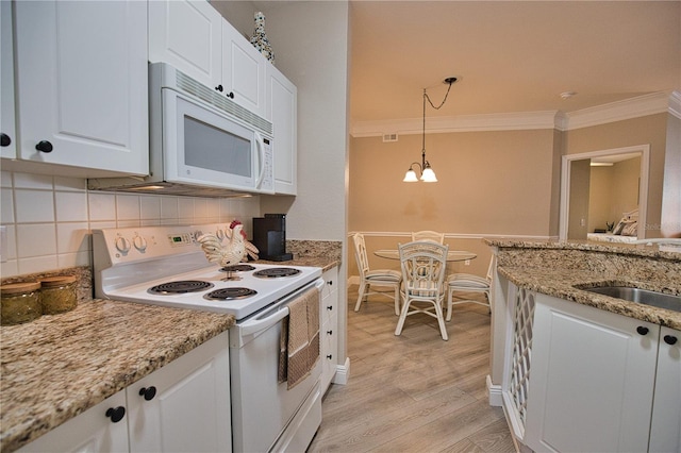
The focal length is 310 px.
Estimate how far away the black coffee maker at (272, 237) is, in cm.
213.9
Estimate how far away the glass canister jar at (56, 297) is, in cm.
100.6
